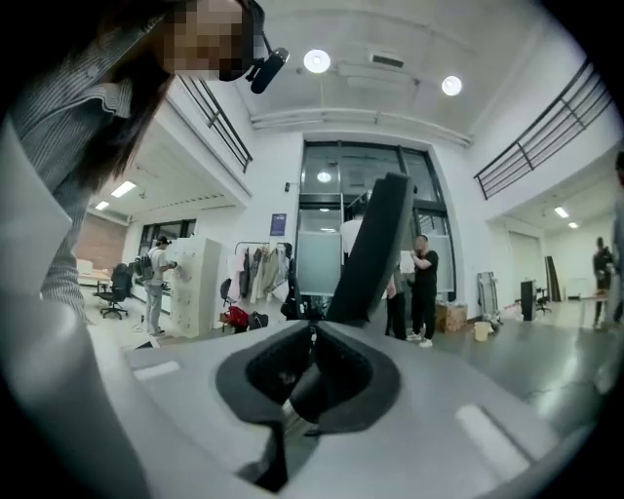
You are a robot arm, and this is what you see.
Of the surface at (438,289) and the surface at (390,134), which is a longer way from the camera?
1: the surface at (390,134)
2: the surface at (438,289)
1
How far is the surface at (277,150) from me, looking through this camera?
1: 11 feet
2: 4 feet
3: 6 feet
1
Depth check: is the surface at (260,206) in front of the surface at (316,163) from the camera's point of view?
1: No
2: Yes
2
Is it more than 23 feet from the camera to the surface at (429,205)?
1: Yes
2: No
2
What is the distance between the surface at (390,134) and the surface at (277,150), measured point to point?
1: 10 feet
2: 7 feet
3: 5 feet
1
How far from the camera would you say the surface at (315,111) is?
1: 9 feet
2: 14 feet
1
